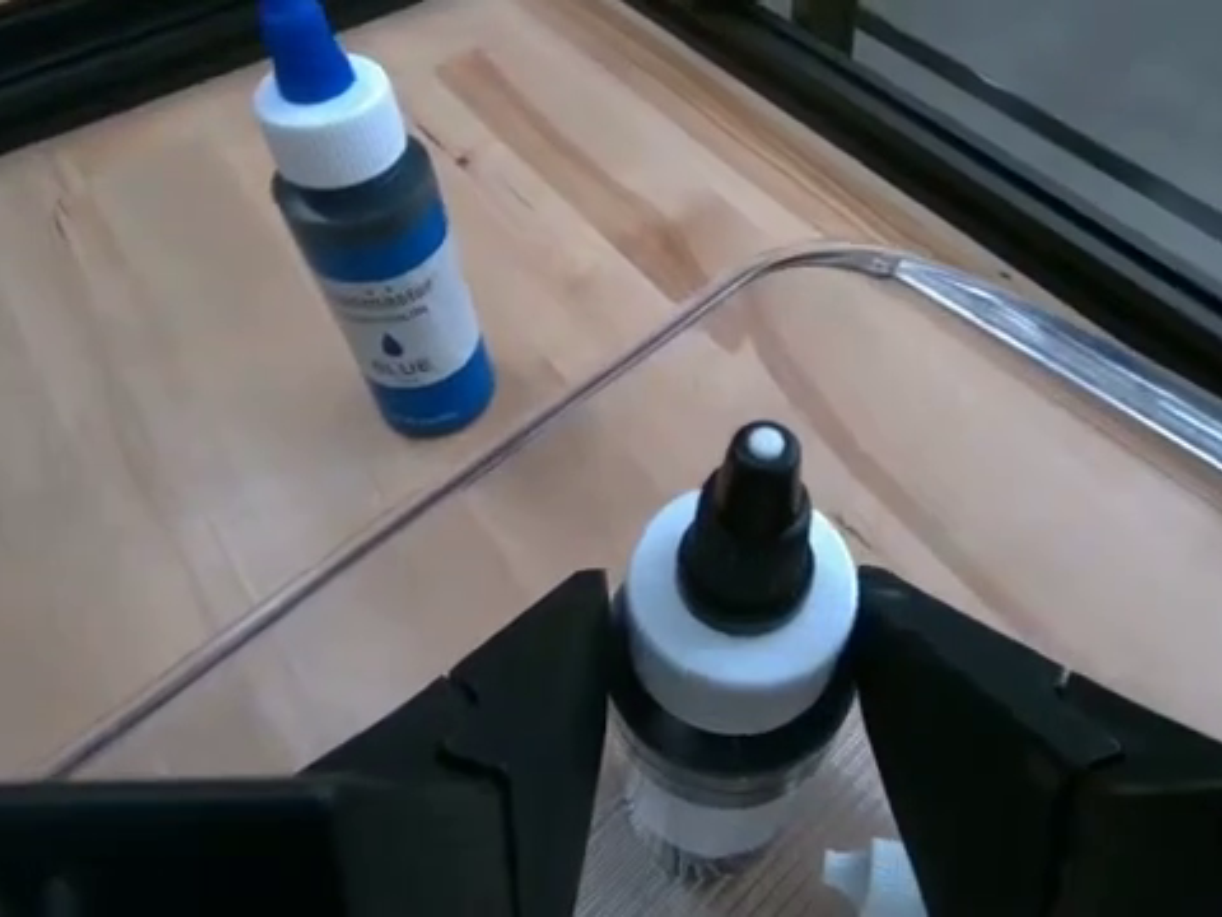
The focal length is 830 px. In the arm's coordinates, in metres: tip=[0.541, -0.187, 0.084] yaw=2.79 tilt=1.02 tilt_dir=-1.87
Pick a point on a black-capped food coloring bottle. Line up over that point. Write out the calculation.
Black-capped food coloring bottle: at (734, 610)
Spot straight below the gripper: (739, 602)
Offset right in the image ≈ -0.001 m
Offset up in the image ≈ -0.011 m
Image right, in the arm's axes = (cos(yaw), sin(yaw)) = (cos(2.79), sin(2.79)) = (-0.939, 0.344)
Image up, in the arm's axes = (-sin(yaw), cos(yaw)) = (-0.344, -0.939)
Move = offset right · image right + offset up · image up = -0.001 · (-0.939, 0.344) + (-0.011) · (-0.344, -0.939) = (0.005, 0.010) m
Goal = tip + move = (0.541, -0.187) + (0.005, 0.010) = (0.546, -0.177) m
Length of the move = √(0.005² + 0.010²) = 0.011 m
Lined up already (within 0.02 m)? 0.011 < 0.02, so yes
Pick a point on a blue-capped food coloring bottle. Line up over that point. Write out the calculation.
Blue-capped food coloring bottle: at (355, 182)
Spot straight below the gripper: (739, 602)
Offset right in the image ≈ -0.072 m
Offset up in the image ≈ 0.094 m
Image right, in the arm's axes = (cos(yaw), sin(yaw)) = (cos(2.79), sin(2.79)) = (-0.939, 0.344)
Image up, in the arm's axes = (-sin(yaw), cos(yaw)) = (-0.344, -0.939)
Move = offset right · image right + offset up · image up = -0.072 · (-0.939, 0.344) + 0.094 · (-0.344, -0.939) = (0.035, -0.113) m
Goal = tip + move = (0.541, -0.187) + (0.035, -0.113) = (0.576, -0.300) m
Length of the move = √(0.035² + (-0.113)²) = 0.118 m
Lined up already (within 0.02 m)? 0.118 ≥ 0.02, so no
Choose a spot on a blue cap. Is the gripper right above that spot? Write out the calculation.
Blue cap: at (299, 36)
Spot straight below the gripper: (739, 602)
Offset right in the image ≈ -0.075 m
Offset up in the image ≈ 0.103 m
Image right, in the arm's axes = (cos(yaw), sin(yaw)) = (cos(2.79), sin(2.79)) = (-0.939, 0.344)
Image up, in the arm's axes = (-sin(yaw), cos(yaw)) = (-0.344, -0.939)
Move = offset right · image right + offset up · image up = -0.075 · (-0.939, 0.344) + 0.103 · (-0.344, -0.939) = (0.035, -0.123) m
Goal = tip + move = (0.541, -0.187) + (0.035, -0.123) = (0.576, -0.310) m
Length of the move = √(0.035² + (-0.123)²) = 0.128 m
Lined up (within 0.02 m)? 0.128 ≥ 0.02, so no
